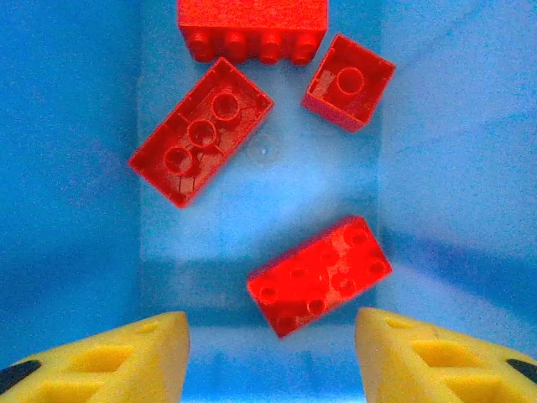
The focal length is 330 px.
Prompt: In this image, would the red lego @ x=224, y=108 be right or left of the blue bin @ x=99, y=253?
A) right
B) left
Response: A

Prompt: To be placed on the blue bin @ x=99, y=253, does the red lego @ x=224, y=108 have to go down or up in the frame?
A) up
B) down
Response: B

